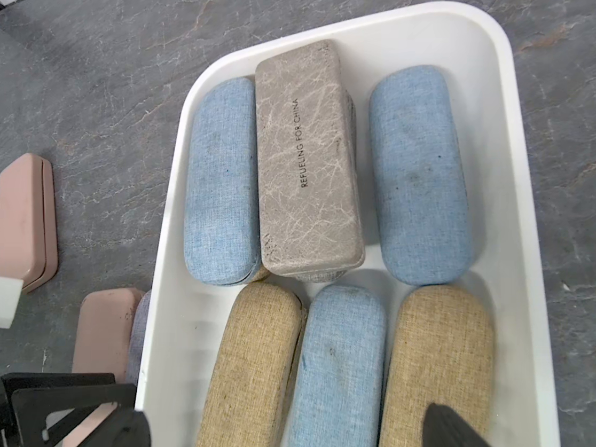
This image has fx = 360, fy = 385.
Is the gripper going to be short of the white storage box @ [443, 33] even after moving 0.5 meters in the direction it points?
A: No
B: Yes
A

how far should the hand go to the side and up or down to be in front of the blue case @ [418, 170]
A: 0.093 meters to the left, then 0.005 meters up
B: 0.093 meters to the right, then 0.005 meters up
B

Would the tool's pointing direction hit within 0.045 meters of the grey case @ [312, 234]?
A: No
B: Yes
B

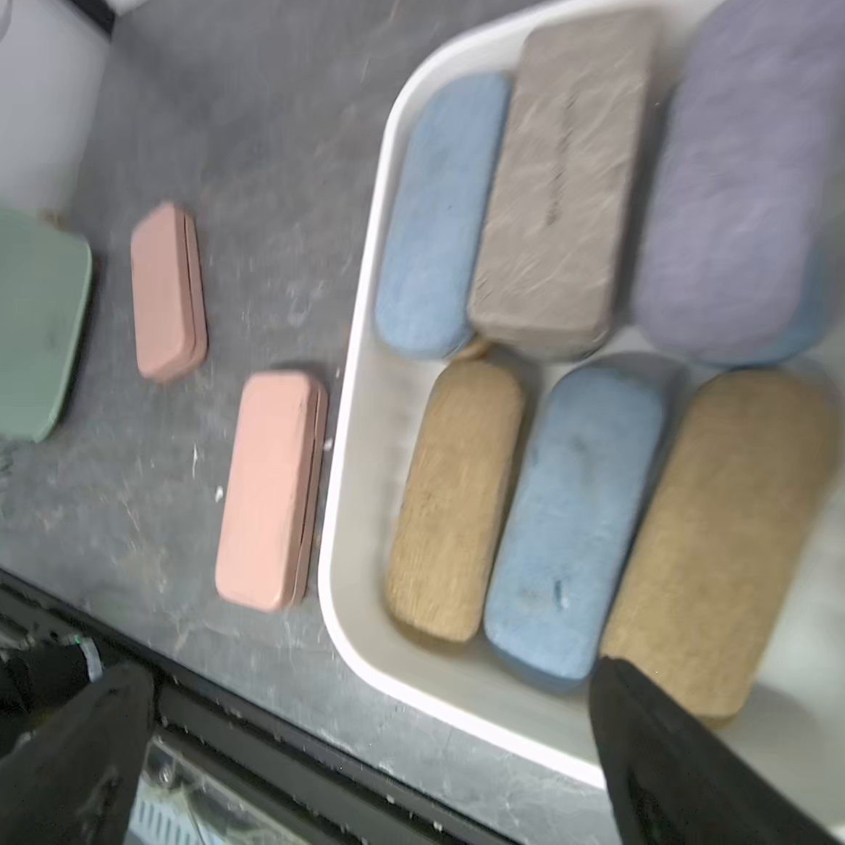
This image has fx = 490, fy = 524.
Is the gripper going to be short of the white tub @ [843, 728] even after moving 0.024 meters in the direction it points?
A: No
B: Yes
B

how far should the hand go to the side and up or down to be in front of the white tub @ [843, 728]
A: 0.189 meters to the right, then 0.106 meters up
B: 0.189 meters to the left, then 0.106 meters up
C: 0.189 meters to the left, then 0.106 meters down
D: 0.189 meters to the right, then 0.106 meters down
D

